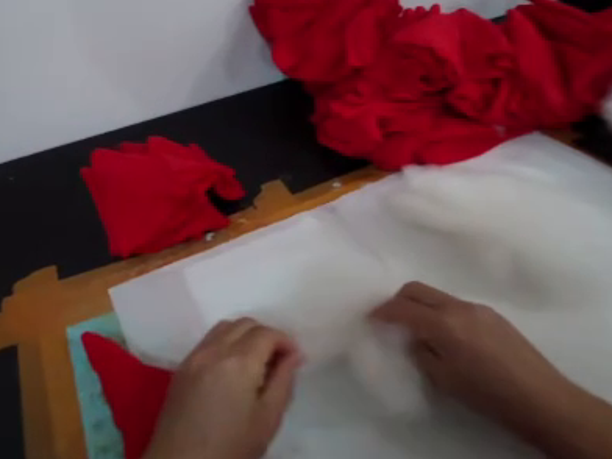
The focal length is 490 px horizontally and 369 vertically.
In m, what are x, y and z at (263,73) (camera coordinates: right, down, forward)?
(-0.053, -0.272, 0.624)

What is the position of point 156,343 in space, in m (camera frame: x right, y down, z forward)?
(-0.126, 0.120, 0.458)

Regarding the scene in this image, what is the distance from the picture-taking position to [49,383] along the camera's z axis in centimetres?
44.8

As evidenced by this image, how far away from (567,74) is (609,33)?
67 mm

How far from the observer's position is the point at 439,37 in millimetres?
485

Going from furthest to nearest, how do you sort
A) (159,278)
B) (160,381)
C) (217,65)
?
(217,65), (159,278), (160,381)

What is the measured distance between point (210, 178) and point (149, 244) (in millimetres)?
99

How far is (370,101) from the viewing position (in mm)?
507

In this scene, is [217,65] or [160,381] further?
[217,65]

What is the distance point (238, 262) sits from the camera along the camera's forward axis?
500 mm

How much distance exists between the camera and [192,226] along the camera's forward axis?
0.50m

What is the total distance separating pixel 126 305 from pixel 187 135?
49.4 cm

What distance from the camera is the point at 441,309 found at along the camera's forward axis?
38.7 centimetres

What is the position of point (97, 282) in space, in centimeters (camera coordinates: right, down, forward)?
(-19.9, 6.6, 49.4)

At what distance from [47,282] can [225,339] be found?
0.23 m

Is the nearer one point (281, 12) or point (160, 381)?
point (160, 381)

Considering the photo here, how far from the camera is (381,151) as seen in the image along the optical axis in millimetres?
523

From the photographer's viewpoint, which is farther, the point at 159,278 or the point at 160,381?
the point at 159,278

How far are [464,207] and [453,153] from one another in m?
0.10

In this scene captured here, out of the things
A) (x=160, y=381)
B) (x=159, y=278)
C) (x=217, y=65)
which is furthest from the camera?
(x=217, y=65)

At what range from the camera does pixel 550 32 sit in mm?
543

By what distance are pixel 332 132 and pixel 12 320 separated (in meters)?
0.39

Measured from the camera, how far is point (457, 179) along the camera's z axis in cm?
48.0
